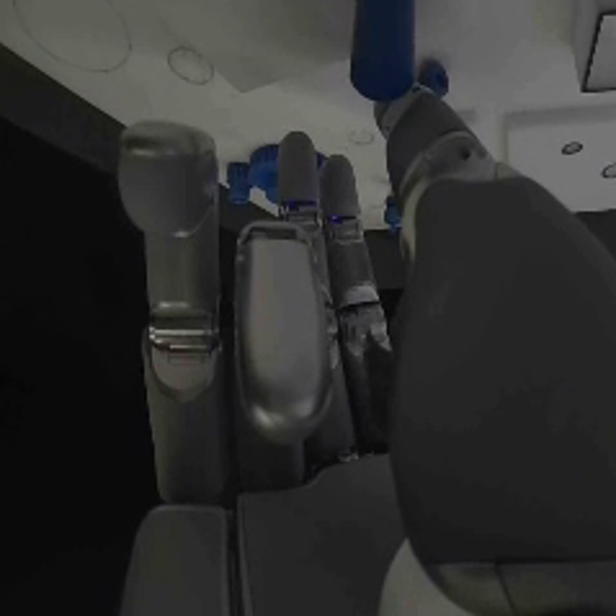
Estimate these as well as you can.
What is the distance between the camera and the small blue peg at (385,16) (centimetres)? Return JSON. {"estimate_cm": 6.7}
depth of the point at (545,137)
Report lengths in centimetres. Return JSON. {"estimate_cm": 14.8}
For my depth test, please say which of the point at (153,32) and the point at (336,106) is the farther object. Return JSON. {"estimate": "point at (336,106)"}
What distance is the point at (483,3) from the camera at (centimetres)? Return JSON. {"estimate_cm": 9.1}
Could you check which is nearer to the camera, the point at (328,6) or the point at (125,73)? Return JSON. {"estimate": "point at (328,6)"}
At what distance from the camera does the point at (578,145) appear (centimetres)? Return JSON. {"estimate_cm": 14.4}
